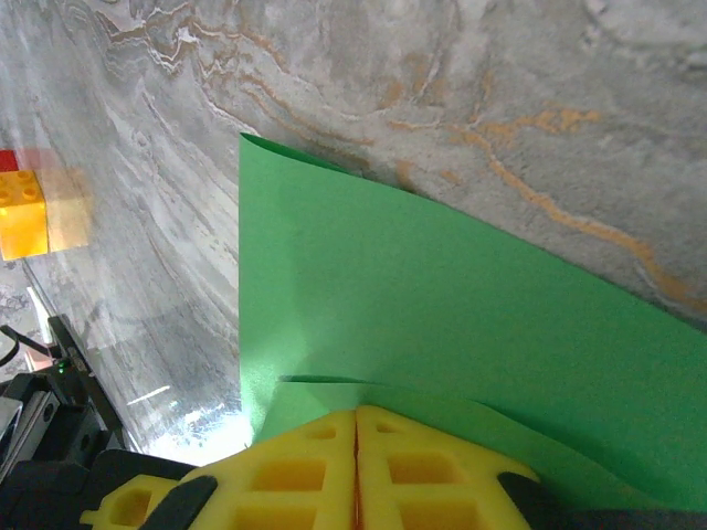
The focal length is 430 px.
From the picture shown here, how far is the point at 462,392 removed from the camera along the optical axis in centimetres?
7.2

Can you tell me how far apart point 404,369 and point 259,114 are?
0.206 ft

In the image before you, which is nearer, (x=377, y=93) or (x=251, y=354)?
(x=377, y=93)

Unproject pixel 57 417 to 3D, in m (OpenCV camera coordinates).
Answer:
(-0.111, 0.057, 0.160)

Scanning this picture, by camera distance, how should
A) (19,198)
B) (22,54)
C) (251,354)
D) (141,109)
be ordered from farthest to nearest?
(19,198)
(22,54)
(141,109)
(251,354)

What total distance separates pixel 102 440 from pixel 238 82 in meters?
0.16

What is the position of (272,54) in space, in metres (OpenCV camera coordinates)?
(-0.017, -0.043, 0.087)

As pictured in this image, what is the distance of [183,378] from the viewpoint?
0.606ft

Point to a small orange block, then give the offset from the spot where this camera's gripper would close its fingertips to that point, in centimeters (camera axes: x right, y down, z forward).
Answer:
[22,214], offset (-25.7, -7.5, 23.6)

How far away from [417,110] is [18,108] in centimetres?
37.4

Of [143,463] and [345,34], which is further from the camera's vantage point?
[143,463]

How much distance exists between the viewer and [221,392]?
0.15 m

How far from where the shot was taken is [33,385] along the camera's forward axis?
148mm

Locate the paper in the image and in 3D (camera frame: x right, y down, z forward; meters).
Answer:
(419, 298), at (0.011, 0.006, 0.073)

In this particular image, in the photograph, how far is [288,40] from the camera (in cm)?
8.2

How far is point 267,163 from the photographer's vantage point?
9.0cm

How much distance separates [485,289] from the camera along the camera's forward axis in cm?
6.4

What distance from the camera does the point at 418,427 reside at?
79mm

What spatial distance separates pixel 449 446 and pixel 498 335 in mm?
22
